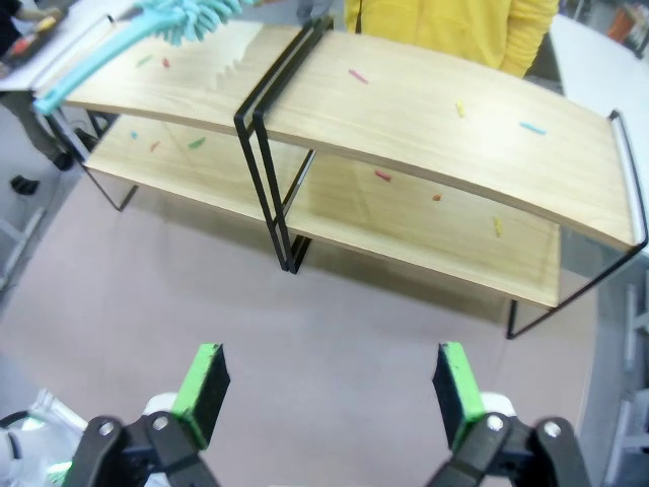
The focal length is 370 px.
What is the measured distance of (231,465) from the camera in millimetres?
494

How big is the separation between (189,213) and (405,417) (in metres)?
0.548

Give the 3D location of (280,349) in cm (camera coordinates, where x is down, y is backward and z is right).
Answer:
(16.0, -57.7, -7.3)

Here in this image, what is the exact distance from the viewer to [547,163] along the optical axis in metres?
0.310

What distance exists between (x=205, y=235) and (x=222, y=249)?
4.8 centimetres

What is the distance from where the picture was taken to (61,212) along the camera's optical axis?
2.357 feet

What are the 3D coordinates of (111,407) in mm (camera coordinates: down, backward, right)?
(278, -530, -380)

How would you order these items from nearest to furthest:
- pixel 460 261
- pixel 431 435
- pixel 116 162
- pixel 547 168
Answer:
pixel 547 168
pixel 460 261
pixel 431 435
pixel 116 162

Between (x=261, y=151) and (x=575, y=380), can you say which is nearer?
(x=261, y=151)

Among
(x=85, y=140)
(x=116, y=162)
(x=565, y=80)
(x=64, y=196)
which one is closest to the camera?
(x=116, y=162)

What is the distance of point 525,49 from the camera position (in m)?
0.632

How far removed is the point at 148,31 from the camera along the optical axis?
0.261 m

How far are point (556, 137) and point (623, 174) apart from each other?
0.095 m

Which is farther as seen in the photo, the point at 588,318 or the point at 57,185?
the point at 57,185

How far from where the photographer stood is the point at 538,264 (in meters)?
0.455

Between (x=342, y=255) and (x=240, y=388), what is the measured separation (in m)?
0.287

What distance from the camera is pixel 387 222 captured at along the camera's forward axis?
1.604 ft

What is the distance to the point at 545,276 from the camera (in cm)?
44.6

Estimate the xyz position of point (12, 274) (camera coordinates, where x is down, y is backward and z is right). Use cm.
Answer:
(14.0, -158.4, -183.9)

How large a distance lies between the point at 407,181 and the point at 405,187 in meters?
0.012

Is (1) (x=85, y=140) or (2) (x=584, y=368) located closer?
(2) (x=584, y=368)

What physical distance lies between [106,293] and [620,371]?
6.076 feet

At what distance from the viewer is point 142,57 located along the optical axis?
0.411 metres
